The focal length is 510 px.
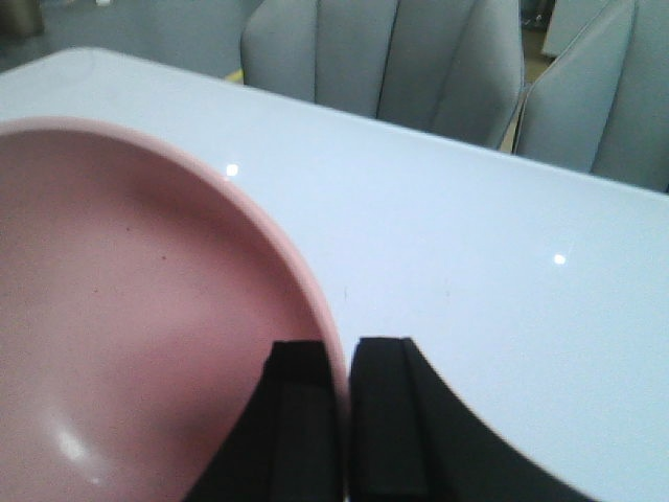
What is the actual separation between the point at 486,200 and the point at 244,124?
12.28 inches

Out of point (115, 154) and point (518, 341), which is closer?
point (115, 154)

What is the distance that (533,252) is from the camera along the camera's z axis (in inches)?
19.18

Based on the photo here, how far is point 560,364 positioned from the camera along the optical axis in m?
0.39

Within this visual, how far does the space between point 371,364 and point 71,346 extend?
4.38 inches

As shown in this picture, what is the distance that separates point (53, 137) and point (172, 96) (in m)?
0.62

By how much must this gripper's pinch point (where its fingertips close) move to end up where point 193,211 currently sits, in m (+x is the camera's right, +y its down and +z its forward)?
(-0.042, -0.040, 0.029)

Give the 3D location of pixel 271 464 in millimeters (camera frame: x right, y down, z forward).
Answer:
(-9, 32, 74)

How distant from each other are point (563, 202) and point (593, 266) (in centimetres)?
10.0

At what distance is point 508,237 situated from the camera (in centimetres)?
50.2

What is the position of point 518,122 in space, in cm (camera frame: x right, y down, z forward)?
(28.3, -17.5, 78.1)

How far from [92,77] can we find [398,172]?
18.44 inches

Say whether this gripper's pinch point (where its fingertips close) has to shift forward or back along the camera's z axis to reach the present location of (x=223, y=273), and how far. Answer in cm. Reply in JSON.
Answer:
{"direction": "forward", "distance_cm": 3.8}

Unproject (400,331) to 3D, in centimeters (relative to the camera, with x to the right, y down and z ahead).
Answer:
(5.5, 7.3, 40.7)

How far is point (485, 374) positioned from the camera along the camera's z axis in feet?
1.24

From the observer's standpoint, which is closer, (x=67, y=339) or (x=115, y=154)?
(x=115, y=154)

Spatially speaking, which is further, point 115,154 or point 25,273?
point 25,273

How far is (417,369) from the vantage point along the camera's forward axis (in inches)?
3.81

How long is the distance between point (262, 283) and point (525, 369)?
0.977 feet

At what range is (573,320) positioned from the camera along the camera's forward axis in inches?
16.70

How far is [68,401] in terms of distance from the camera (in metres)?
0.17

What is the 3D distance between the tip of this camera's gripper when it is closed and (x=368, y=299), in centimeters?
31.6

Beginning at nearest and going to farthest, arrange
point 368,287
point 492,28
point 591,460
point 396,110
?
point 591,460, point 368,287, point 492,28, point 396,110

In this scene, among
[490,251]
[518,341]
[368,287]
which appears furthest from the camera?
[490,251]

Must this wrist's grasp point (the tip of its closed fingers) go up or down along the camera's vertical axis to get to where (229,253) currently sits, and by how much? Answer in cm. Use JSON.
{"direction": "up", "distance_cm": 2.8}

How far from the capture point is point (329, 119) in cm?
67.3

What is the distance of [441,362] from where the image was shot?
1.265 ft
